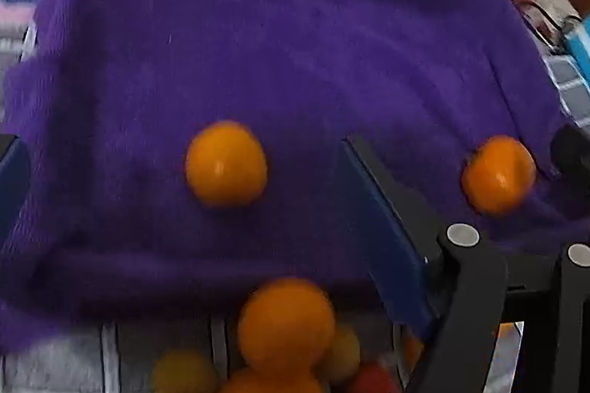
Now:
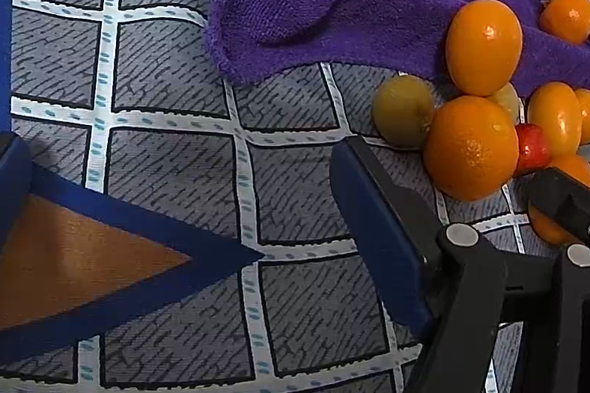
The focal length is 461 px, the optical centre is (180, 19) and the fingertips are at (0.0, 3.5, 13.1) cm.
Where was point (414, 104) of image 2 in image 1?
[189, 385]
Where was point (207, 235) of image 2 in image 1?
out of view
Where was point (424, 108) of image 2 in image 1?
[200, 390]
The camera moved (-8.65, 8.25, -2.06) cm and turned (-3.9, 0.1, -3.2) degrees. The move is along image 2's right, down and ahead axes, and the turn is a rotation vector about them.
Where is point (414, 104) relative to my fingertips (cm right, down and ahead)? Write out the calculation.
Same point in image 1: (189, 385)
Lens distortion: too large to triangulate
Estimated depth ~ 14.4 cm
Right of the camera ~ 8.1 cm
Down from the camera ~ 2.9 cm
Offset = (right, down, depth) - fingertips = (8.1, 2.9, 14.4) - (0.0, 3.5, 13.1) = (8.1, -0.6, 1.3) cm
Would the fingertips close on that exact spot? no
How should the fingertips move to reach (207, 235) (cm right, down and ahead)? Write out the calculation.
Same point in image 1: out of view, so can't triangulate
Estimated depth ~ 11.2 cm
Right of the camera ~ 0.7 cm
Down from the camera ~ 5.7 cm
Offset = (right, down, depth) - fingertips = (0.7, 5.7, 11.2) - (0.0, 3.5, 13.1) = (0.7, 2.2, -1.9) cm
Would the fingertips close on that exact spot? maybe
